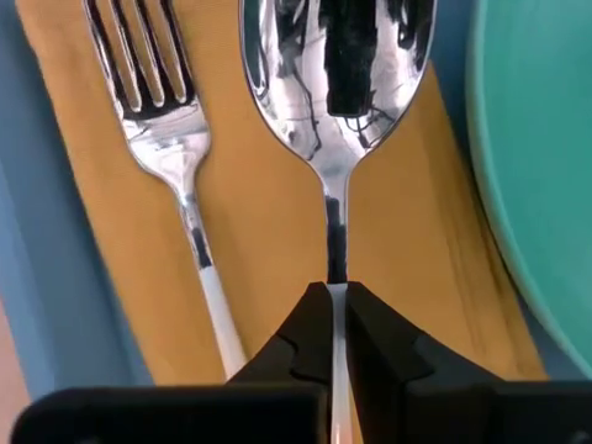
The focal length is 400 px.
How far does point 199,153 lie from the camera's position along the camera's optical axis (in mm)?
128

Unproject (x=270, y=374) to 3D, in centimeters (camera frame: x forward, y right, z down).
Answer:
(6.0, -0.4, 2.3)

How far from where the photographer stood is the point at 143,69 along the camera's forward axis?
4.95 inches

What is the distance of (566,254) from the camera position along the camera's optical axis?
136 millimetres

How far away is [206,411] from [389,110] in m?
0.081

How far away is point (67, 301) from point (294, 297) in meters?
0.069

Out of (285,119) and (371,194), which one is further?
(371,194)

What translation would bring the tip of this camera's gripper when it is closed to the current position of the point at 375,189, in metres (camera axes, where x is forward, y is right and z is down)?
(0.026, 0.017, -0.031)

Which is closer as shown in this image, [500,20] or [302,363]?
[302,363]

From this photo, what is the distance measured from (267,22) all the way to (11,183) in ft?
0.271

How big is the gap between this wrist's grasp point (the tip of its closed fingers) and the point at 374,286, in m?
0.031

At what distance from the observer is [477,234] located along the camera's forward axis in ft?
0.449

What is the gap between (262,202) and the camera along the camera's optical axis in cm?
13.2

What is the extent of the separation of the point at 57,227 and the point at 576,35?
0.183 metres

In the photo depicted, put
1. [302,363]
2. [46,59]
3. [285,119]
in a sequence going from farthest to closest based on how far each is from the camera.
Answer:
[46,59], [285,119], [302,363]

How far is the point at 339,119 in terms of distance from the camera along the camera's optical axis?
96mm

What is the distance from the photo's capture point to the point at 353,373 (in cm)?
8.7

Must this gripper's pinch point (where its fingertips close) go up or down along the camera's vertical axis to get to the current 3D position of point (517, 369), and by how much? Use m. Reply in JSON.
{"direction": "down", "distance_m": 0.031}

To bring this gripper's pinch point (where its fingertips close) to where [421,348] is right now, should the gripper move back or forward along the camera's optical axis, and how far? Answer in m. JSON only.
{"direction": "back", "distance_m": 0.041}

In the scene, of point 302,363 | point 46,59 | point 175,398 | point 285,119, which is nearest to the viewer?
point 175,398

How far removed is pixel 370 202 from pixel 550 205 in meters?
0.062

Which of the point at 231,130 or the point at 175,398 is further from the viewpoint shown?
the point at 231,130

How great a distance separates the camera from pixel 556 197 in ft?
0.450

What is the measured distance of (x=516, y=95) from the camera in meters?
0.135

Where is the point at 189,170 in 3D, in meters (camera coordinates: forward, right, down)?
(0.128, -0.034, -0.016)

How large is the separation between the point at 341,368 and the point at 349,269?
0.044 meters

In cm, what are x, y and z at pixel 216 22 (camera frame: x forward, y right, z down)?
(12.8, -2.6, -6.4)
